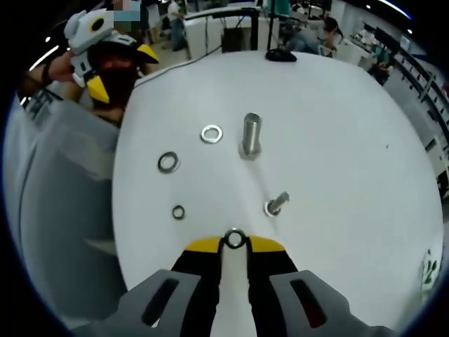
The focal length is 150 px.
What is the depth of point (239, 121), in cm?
23.7
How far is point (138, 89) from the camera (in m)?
0.325
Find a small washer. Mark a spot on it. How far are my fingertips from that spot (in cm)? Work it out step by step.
Where the fingertips would meet: pixel (234, 240), depth ~ 12.5 cm
Small washer: pixel (211, 140), depth ~ 22.2 cm
Ahead = object depth - fingertip depth = 22.2 - 12.5 = 9.7 cm
Right of the fingertips ~ -3.2 cm
Down from the fingertips ~ -10.9 cm
Total distance = sqrt(ahead**2 + right**2 + down**2) = sqrt(9.7**2 + (-3.2)**2 + (-10.9)**2) = 14.9 cm
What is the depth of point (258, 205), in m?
0.178
